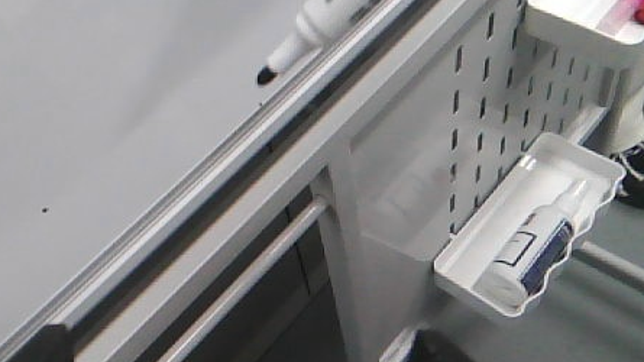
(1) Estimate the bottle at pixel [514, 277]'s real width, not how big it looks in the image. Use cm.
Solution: 4.3 cm
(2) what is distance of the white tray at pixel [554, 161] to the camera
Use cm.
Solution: 70.1 cm
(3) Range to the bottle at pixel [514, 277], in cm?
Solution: 60.6 cm
